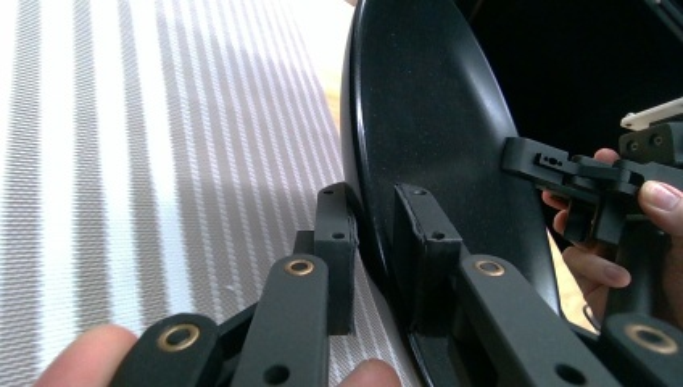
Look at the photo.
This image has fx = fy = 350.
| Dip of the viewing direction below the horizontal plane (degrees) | 37 degrees |
